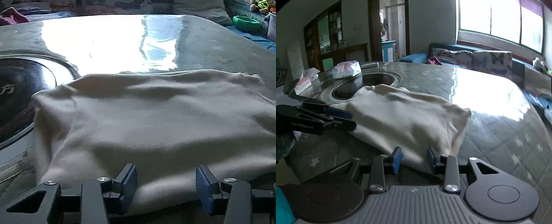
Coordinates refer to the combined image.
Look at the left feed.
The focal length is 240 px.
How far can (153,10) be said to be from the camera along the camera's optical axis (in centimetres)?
198.9

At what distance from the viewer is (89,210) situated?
77mm

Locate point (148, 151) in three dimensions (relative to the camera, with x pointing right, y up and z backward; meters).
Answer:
(0.007, -0.026, -0.159)

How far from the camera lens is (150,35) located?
47.2 centimetres

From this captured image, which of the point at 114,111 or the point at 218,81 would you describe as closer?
the point at 114,111

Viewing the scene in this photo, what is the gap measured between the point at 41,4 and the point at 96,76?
159.1 centimetres

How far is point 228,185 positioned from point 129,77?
17.3 cm

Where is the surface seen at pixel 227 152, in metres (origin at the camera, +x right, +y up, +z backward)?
(0.068, -0.031, -0.172)

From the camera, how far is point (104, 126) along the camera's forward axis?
0.18m

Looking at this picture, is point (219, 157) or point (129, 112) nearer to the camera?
point (219, 157)

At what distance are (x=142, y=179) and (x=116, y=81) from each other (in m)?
0.12

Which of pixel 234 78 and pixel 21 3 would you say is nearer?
pixel 234 78

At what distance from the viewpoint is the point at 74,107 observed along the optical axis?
0.681ft

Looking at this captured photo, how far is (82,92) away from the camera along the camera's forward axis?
231mm

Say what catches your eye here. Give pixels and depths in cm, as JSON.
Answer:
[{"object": "cream garment", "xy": [165, 124], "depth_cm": 18.7}]

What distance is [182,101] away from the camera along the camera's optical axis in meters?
0.23

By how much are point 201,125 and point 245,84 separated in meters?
0.13

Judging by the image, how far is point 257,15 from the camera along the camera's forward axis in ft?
6.40
